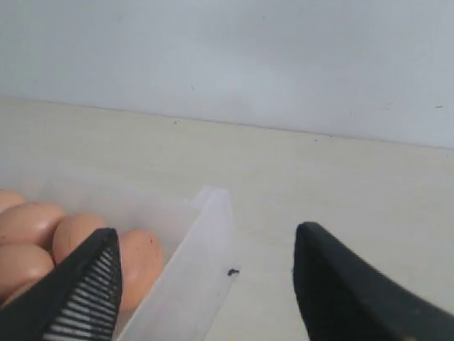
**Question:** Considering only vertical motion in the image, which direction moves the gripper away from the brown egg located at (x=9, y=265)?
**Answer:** Up

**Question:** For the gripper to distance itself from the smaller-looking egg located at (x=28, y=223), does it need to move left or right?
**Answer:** Right

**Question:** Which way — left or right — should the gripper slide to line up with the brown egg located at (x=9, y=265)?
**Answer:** Left

